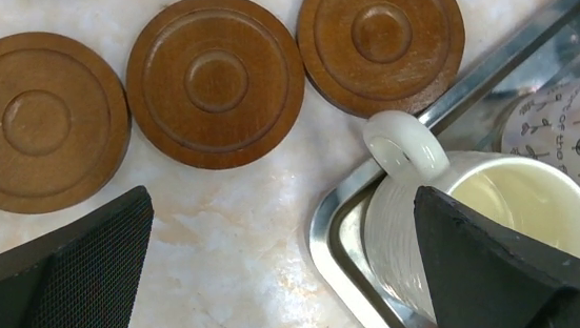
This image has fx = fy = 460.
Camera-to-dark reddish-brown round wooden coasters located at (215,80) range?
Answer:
28.0 cm
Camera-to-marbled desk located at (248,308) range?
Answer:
28.5 cm
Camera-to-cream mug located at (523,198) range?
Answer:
24.6 cm
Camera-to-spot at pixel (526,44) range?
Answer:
30.5 cm
